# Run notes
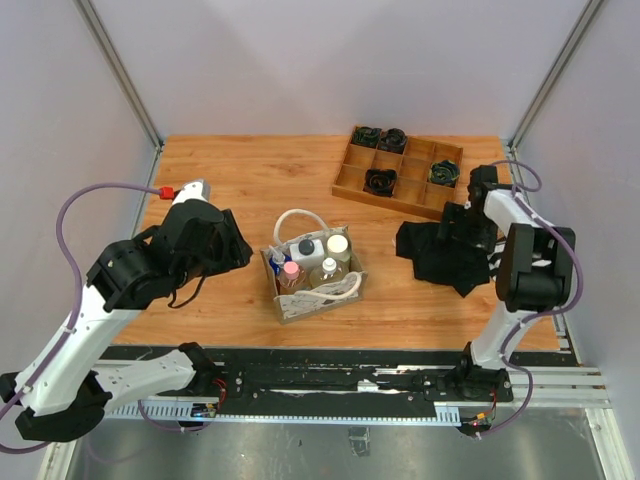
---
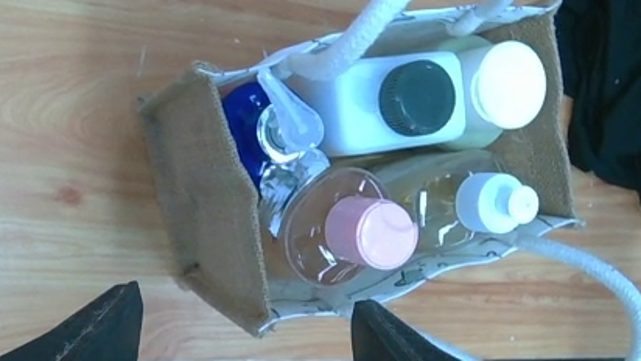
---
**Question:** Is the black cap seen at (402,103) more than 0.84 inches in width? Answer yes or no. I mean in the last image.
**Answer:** yes

